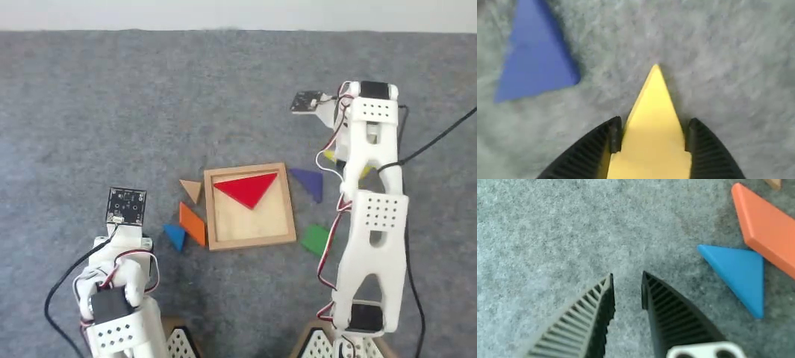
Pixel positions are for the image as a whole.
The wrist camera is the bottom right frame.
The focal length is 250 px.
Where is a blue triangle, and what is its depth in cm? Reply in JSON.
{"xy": [740, 277], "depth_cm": 12.1}
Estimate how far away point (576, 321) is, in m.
0.093
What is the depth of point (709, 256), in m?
0.124
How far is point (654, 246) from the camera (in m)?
0.132
